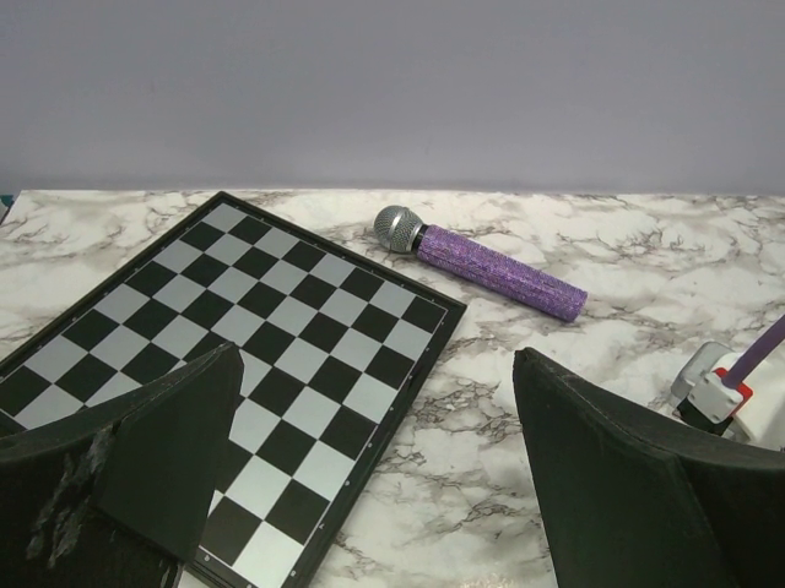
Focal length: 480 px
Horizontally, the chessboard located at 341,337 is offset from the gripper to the left.
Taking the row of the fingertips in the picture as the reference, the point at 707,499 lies below it.
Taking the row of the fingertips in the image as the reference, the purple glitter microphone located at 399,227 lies above it.
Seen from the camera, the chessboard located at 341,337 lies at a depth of 45.2 cm.
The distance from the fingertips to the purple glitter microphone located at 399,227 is 38.5 cm.
